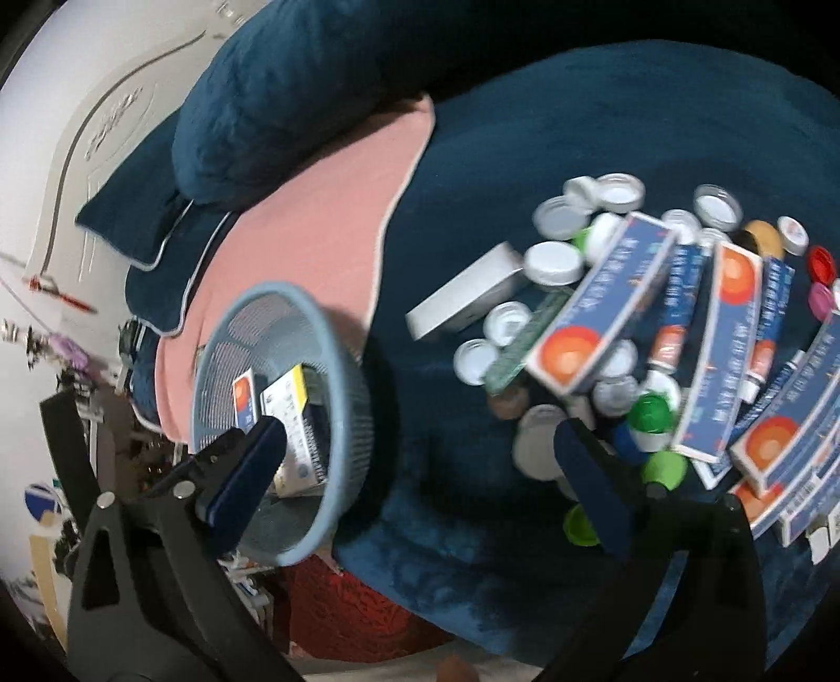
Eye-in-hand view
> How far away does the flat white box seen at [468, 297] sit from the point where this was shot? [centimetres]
Around 21.6 centimetres
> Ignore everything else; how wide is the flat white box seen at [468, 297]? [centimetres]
Around 3.4 centimetres
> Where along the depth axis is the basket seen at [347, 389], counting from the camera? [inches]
Around 7.8 inches
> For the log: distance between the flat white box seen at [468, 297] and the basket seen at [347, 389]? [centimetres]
Around 10.0 centimetres
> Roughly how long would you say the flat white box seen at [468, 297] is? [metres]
Around 0.097 metres
